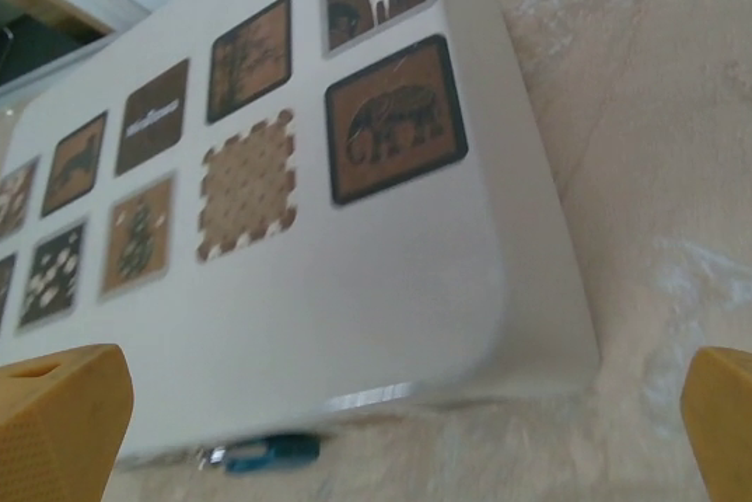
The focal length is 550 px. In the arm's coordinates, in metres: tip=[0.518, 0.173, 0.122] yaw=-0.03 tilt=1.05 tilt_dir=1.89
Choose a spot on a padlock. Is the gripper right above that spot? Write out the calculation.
Padlock: pixel (268, 452)
Spot straight below the gripper: (458, 385)
Gap right in the picture ~ -0.098 m
Gap up in the picture ~ -0.011 m
Picture right, in the arm's axes = (cos(yaw), sin(yaw)) = (cos(-0.03), sin(-0.03)) = (1.000, -0.030)
Picture up, in the arm's axes = (-sin(yaw), cos(yaw)) = (0.030, 1.000)
Move = gap right * picture right + gap up * picture up = -0.098 * (1.000, -0.030) + (-0.011) * (0.030, 1.000) = (-0.098, -0.008) m
Target = tip + move = (0.518, 0.173) + (-0.098, -0.008) = (0.420, 0.165) m
Length of the move = sqrt((-0.098)**2 + (-0.008)**2) = 0.098 m
Lined up (within 0.02 m)? 0.098 >= 0.02, so no
